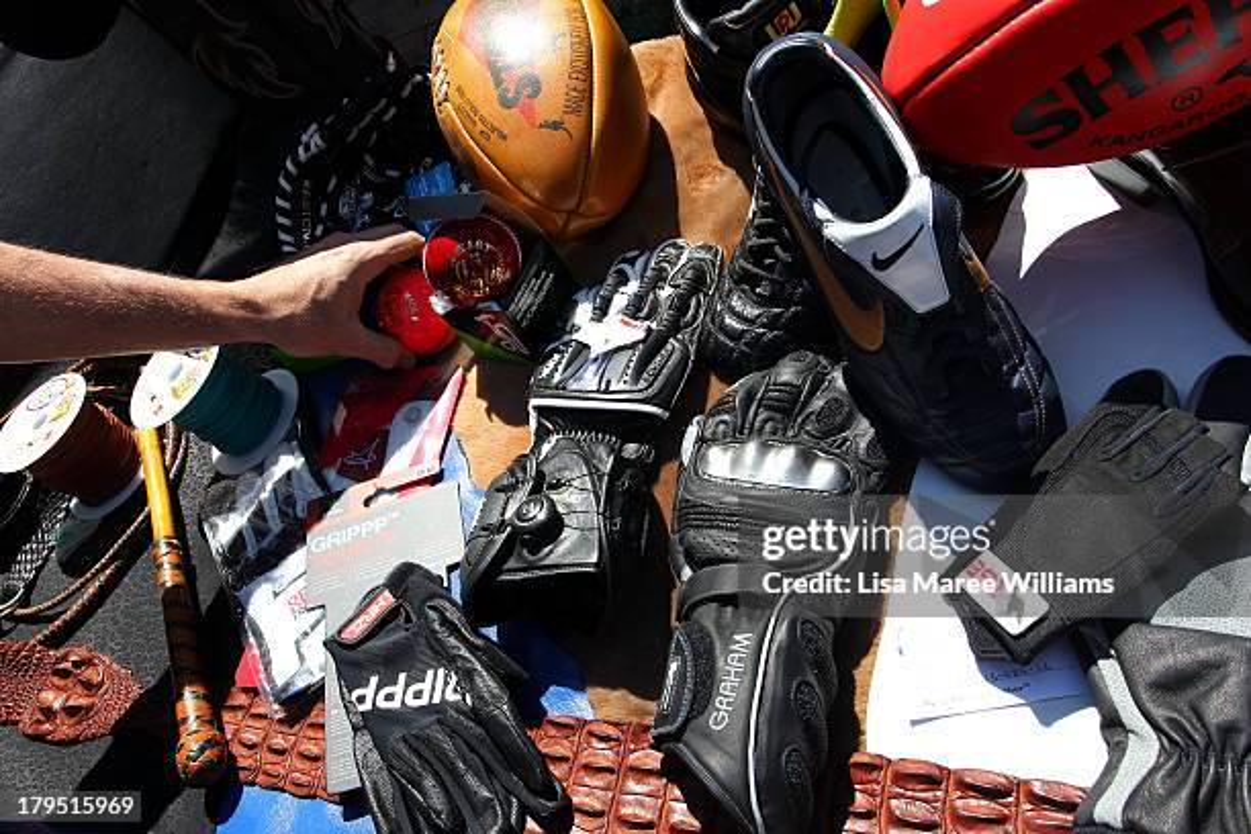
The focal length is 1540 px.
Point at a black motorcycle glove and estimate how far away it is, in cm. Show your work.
Location: (591, 442)
Opposite edges: (505, 618), (677, 242)
Size in pixels = sqrt((677 - 505)^2 + (618 - 242)^2) = 413 px
Real size: about 25.7 cm
Distance = focal length * real size / size in pixels = 1540 * 25.7 / 413 = 95.8 cm
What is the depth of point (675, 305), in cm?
100.0
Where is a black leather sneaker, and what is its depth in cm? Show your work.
Location: (896, 270)
Opposite edges: (773, 45), (1014, 479)
Size in pixels = sqrt((1014 - 773)^2 + (479 - 45)^2) = 496 px
Real size: about 26.7 cm
Distance = focal length * real size / size in pixels = 1540 * 26.7 / 496 = 82.9 cm
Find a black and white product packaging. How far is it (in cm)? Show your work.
Location: (364, 569)
Opposite edges: (328, 790), (405, 495)
Size in pixels = sqrt((405 - 328)^2 + (790 - 495)^2) = 305 px
Real size: about 20.5 cm
Distance = focal length * real size / size in pixels = 1540 * 20.5 / 305 = 103.5 cm
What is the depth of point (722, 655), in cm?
83.3
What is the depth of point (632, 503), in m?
0.934
